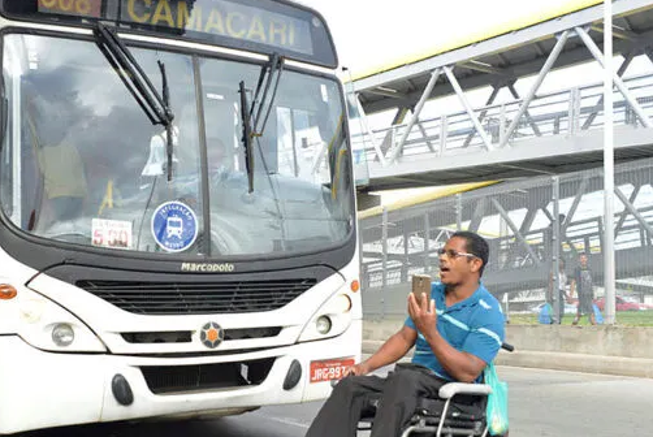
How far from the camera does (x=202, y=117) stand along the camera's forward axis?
19.3 ft

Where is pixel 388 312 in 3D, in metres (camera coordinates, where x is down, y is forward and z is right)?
(2.00, 20.01, 1.30)

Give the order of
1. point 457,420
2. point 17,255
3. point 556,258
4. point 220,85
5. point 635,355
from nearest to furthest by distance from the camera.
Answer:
point 457,420 → point 17,255 → point 220,85 → point 635,355 → point 556,258

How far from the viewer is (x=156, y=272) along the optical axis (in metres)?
5.34

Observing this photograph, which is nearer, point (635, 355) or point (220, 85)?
point (220, 85)

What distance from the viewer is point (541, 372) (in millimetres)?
13749

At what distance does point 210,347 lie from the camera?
5.50 m

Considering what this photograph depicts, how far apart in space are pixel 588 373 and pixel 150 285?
9.73 meters

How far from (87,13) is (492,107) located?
19571 millimetres

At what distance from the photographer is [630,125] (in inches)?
847

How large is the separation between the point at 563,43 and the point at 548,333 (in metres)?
9.48

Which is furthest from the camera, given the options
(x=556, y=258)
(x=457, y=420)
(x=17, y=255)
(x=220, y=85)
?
(x=556, y=258)

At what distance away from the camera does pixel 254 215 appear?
5.89 metres

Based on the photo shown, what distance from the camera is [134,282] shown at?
5.27m

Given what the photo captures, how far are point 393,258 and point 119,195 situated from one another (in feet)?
48.8

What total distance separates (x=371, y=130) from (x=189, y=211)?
2228cm

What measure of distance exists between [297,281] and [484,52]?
762 inches

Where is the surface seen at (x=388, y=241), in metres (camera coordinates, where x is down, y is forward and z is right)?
(0.49, 20.16, 1.30)

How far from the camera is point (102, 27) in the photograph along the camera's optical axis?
5628mm

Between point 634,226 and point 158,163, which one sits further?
point 634,226

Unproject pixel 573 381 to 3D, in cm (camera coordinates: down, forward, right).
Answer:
(208, 1210, 312)

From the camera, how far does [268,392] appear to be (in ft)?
18.9

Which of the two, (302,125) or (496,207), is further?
(496,207)
